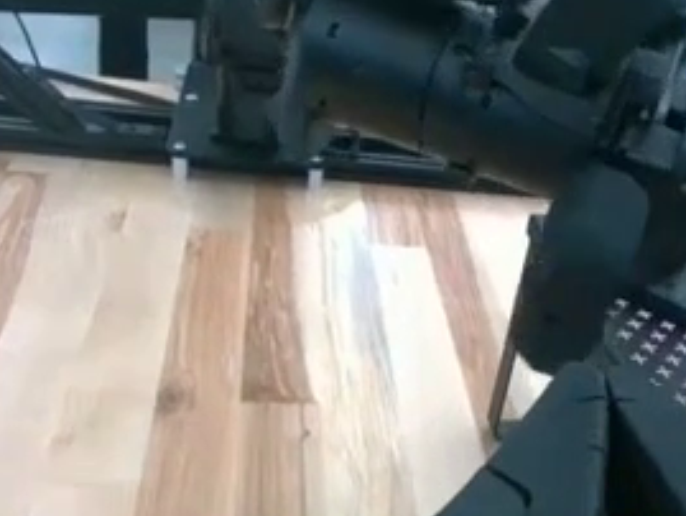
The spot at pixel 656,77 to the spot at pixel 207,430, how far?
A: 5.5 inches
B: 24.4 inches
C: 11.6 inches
C
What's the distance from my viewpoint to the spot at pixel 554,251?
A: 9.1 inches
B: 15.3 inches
A
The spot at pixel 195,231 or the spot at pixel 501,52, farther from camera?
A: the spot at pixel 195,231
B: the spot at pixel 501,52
A
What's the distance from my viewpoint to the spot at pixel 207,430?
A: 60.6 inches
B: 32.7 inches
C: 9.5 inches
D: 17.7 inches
D
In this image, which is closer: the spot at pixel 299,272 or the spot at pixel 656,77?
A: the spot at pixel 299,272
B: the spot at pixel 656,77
B
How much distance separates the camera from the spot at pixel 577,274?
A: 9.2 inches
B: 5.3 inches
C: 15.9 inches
A
